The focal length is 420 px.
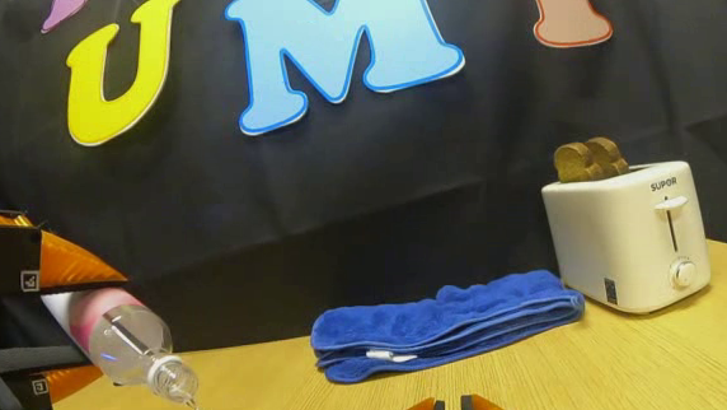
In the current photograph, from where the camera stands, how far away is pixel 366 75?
0.635 metres

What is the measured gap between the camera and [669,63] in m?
0.532

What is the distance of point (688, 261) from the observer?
1.019ft

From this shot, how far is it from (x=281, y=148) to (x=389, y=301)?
0.331m

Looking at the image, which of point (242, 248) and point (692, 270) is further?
point (242, 248)

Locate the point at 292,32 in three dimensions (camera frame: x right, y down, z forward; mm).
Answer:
(-139, -345, 665)

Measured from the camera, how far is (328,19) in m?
0.653

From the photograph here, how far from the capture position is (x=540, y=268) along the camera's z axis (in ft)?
1.935

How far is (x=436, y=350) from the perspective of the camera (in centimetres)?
42.8

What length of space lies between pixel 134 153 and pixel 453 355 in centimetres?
69.9

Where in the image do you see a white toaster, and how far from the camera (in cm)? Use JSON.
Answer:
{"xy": [628, 237], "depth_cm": 33.6}

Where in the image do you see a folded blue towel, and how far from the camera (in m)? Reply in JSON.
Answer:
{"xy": [446, 339], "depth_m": 0.428}

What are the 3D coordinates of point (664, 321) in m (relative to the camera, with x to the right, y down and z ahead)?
(0.289, 0.130, 0.303)

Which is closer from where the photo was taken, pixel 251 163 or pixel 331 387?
pixel 331 387

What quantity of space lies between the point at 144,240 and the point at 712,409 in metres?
0.848

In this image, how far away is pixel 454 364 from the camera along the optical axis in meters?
0.396

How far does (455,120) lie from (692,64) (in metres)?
0.464

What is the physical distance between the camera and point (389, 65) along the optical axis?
2.063ft

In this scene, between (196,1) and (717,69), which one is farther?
(196,1)
